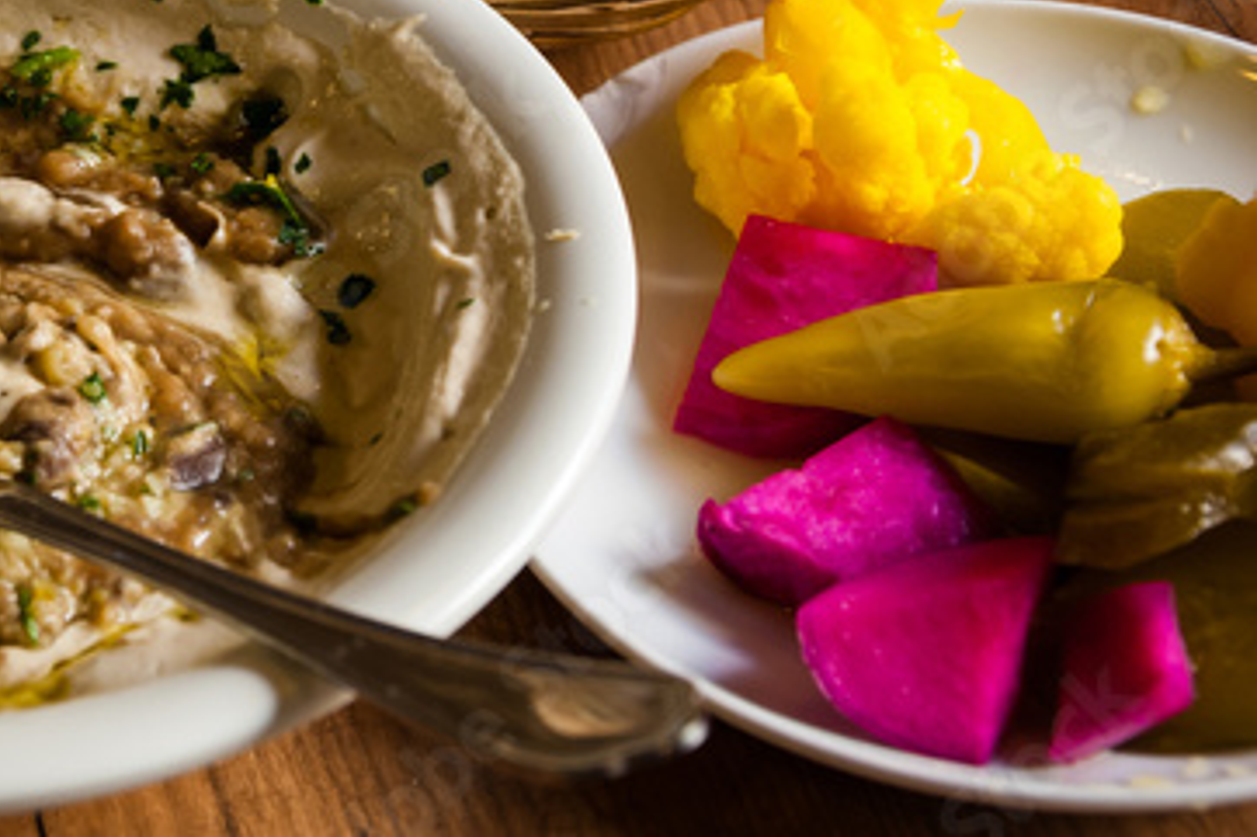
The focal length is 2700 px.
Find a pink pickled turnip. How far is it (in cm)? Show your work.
Location: (842, 515)
Edges: (706, 553), (960, 481)
Apparent span = √((960 - 706)² + (553 - 481)²) = 264 px
Real span ≈ 4.6 cm
Depth = focal length · real span / apparent span = 2700 · 4.6 / 264 = 47.0 cm
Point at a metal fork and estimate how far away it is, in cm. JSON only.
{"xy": [286, 623], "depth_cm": 39.5}
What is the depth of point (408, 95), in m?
0.482
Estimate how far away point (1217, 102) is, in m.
0.554
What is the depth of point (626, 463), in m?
0.496
